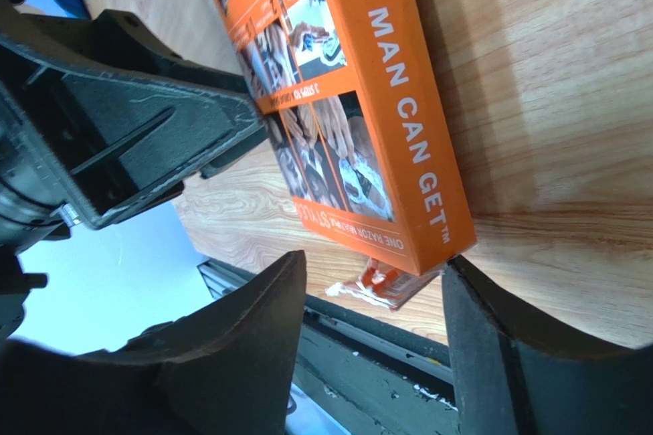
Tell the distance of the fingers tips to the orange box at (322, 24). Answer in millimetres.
76 millimeters
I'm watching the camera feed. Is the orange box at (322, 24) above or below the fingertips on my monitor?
above
